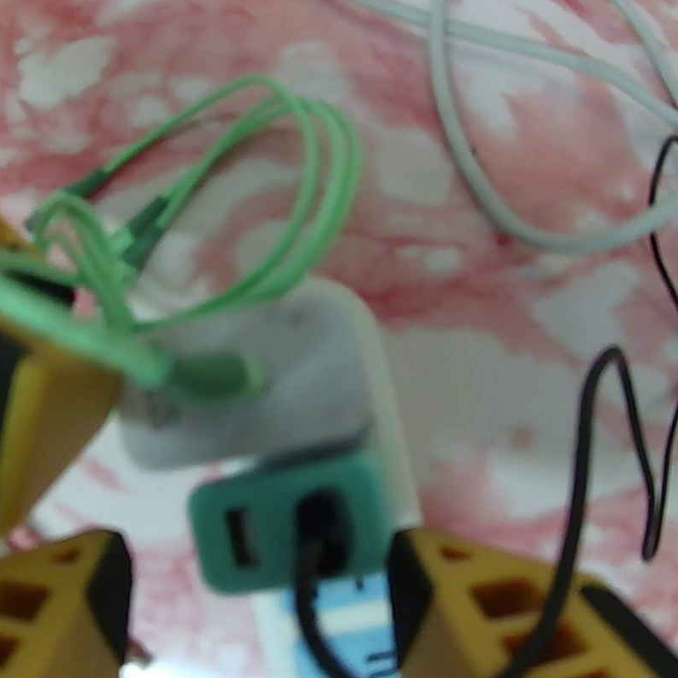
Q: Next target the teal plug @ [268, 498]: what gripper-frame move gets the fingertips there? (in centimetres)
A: 0.1 to the left, 0.2 up, 1.5 forward
